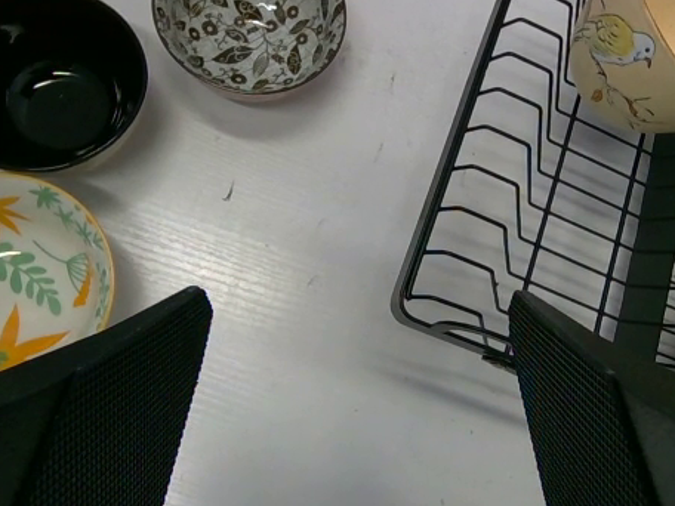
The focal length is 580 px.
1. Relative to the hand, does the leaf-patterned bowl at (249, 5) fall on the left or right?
Left
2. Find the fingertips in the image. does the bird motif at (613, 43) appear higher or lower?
Higher
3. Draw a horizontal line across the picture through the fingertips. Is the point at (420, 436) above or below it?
Below
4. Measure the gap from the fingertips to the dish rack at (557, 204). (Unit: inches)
12.5 inches
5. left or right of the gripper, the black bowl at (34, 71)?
Left
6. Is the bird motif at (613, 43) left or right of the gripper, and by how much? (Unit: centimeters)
Right by 12.4 centimeters
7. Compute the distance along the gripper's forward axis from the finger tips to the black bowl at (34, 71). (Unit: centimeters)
21.6 centimeters
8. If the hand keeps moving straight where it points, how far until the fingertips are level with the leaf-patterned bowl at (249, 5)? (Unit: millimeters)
294 millimeters
